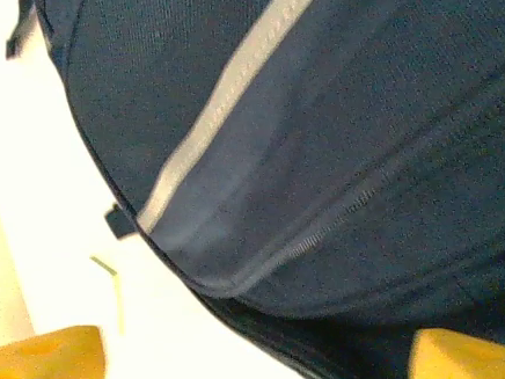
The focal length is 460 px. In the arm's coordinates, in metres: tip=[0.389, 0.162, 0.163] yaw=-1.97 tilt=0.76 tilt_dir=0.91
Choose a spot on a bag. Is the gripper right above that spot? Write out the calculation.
Bag: at (352, 113)
Spot straight below the gripper: (418, 240)
Offset right in the picture ≈ -0.017 m
Offset up in the picture ≈ 0.041 m
Picture right, in the arm's axes = (cos(yaw), sin(yaw)) = (cos(-1.97), sin(-1.97)) = (-0.389, -0.921)
Picture up, in the arm's axes = (-sin(yaw), cos(yaw)) = (0.921, -0.389)
Move = offset right × picture right + offset up × picture up = -0.017 × (-0.389, -0.921) + 0.041 × (0.921, -0.389) = (0.044, 0.000) m
New position = tip + move = (0.389, 0.162) + (0.044, 0.000) = (0.433, 0.162) m
Distance to move = √(0.044² + 0.000²) = 0.044 m
Lined up (within 0.02 m)? 0.044 ≥ 0.02, so no
